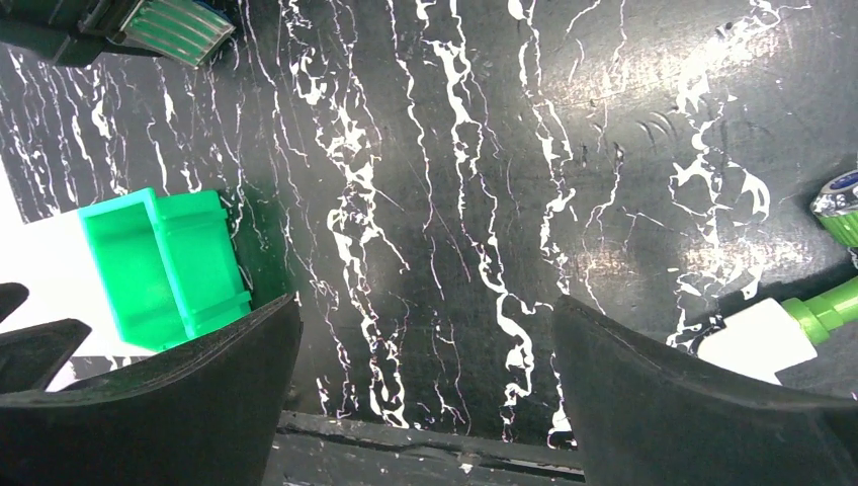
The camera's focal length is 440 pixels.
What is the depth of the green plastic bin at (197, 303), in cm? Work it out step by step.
Real span ~ 13.2 cm
Edges: (103, 285), (230, 243)
Span in pixels = sqrt((230 - 103)**2 + (285 - 243)**2) = 134 px
Depth = focal length * real span / span in pixels = 440 * 13.2 / 134 = 43.3 cm
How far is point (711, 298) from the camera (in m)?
0.284
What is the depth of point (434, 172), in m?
0.347
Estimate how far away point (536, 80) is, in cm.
29.9
